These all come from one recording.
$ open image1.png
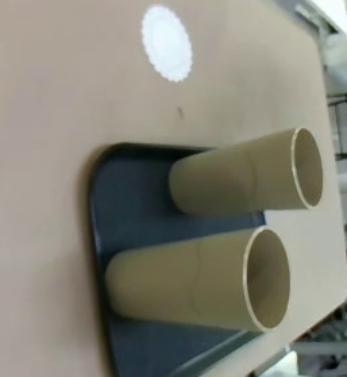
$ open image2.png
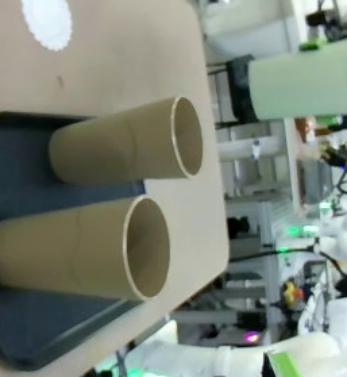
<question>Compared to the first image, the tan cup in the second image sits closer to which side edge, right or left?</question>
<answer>left</answer>
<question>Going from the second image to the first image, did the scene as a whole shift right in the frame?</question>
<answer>yes</answer>
